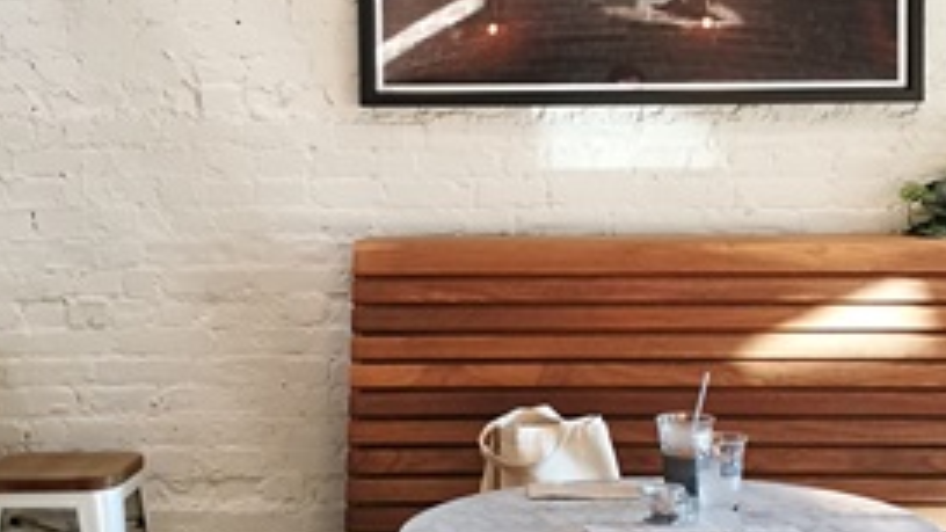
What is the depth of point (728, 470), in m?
3.030
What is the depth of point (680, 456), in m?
3.052
